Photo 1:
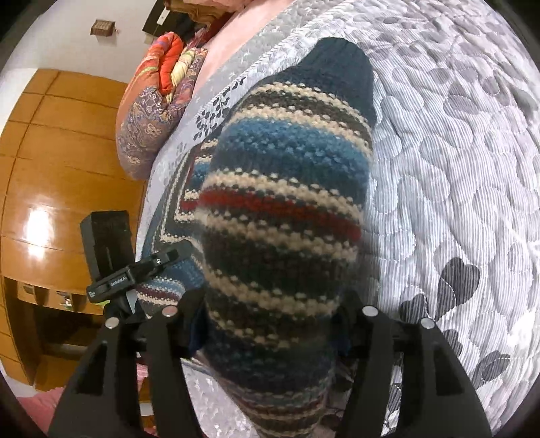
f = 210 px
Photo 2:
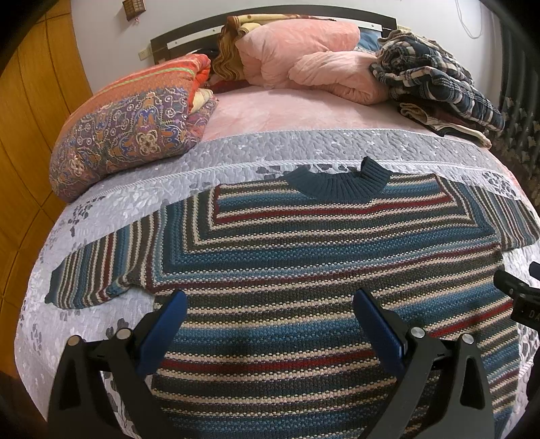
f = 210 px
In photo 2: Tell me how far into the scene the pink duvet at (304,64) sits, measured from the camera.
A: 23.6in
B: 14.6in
A
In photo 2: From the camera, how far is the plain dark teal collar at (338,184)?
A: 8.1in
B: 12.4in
B
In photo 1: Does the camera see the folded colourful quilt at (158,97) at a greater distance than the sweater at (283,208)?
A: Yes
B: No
A
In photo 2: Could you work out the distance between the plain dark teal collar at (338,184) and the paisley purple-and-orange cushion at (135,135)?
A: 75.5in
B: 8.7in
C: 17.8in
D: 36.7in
C
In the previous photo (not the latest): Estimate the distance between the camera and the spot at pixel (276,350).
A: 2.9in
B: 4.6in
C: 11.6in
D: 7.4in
A
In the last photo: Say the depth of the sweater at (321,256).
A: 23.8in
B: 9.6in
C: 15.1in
B
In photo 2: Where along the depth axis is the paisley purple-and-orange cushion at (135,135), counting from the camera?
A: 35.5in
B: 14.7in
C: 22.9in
B
